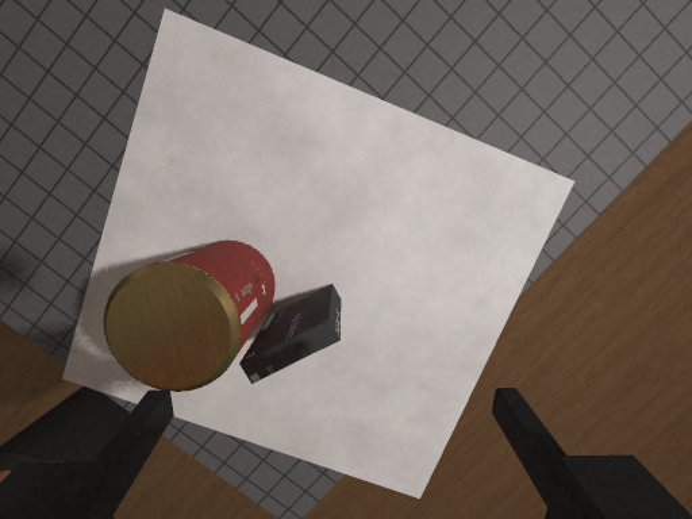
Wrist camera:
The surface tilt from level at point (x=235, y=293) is 89°.
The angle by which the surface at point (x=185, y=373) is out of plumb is 90°.
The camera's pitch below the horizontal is 80°.
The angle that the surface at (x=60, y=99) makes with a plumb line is 90°.
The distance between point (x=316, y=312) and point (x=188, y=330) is 3 inches.
